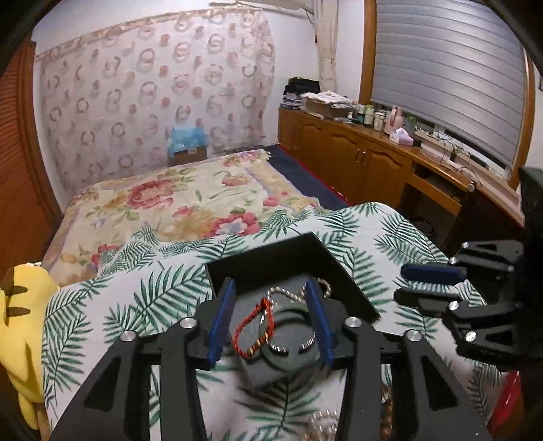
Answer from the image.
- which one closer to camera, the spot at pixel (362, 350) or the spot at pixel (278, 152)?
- the spot at pixel (362, 350)
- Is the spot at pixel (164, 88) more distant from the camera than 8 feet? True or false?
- false
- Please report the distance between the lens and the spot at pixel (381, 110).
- 4.7 feet
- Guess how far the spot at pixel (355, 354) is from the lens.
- 0.2 feet
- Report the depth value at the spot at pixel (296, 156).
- 6.6 feet
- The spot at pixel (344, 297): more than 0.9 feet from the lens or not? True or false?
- false
